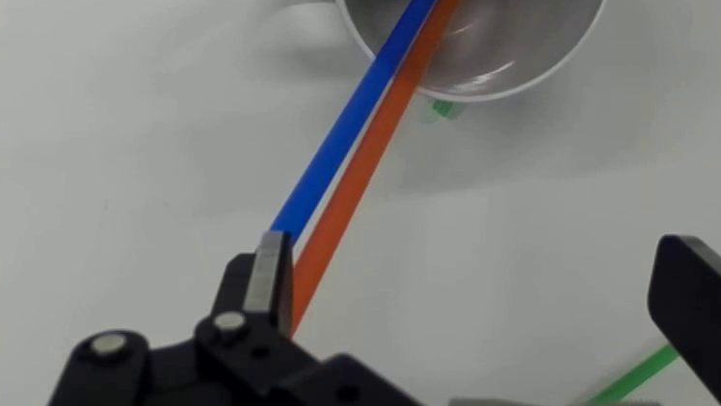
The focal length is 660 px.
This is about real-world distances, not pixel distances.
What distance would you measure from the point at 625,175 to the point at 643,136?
2.1cm

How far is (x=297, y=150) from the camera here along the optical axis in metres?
0.33

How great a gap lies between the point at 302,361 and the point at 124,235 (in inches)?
10.24

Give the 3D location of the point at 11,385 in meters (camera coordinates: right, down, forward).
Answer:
(-0.195, 0.102, 0.364)

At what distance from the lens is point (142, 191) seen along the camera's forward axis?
333 millimetres

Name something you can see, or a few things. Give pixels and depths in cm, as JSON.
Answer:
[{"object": "blue straw", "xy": [344, 133], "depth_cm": 21.5}]

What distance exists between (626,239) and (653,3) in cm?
11.7

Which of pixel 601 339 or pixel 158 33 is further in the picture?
pixel 601 339

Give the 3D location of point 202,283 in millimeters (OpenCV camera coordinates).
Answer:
(-84, 42, 347)

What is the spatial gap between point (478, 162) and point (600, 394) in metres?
0.15

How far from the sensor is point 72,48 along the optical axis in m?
0.31

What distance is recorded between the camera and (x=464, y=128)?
326 millimetres

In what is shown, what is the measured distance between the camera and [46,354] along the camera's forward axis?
1.177ft

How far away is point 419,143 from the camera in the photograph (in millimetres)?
328

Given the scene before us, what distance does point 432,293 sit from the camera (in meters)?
0.35

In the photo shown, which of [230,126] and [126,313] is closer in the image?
[230,126]

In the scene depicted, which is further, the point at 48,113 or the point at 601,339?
the point at 601,339

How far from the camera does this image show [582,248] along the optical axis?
34.6cm
